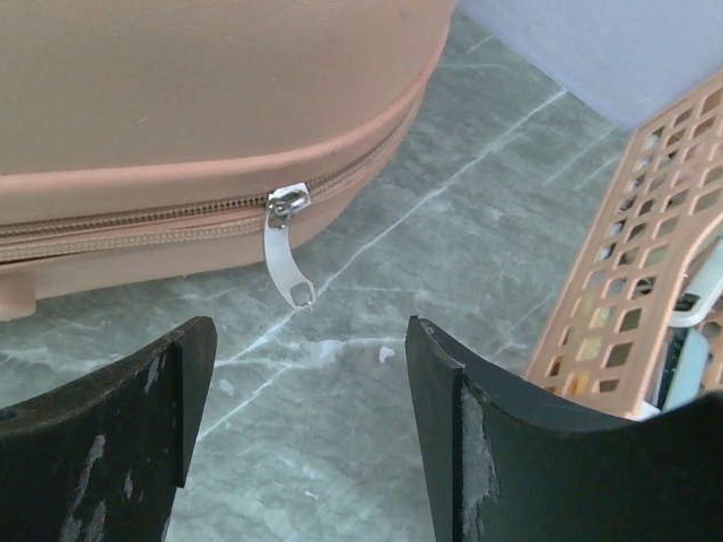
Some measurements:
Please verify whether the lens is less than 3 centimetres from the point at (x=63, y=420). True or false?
false
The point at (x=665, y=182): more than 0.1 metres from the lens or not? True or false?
true
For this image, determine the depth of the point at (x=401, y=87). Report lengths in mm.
I'd estimate 142 millimetres.
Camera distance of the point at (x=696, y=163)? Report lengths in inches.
Approximately 11.2 inches.
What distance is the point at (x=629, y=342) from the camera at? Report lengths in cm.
Maybe 23.1 centimetres.
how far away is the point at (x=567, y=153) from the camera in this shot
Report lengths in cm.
Somewhere near 35.9 centimetres.
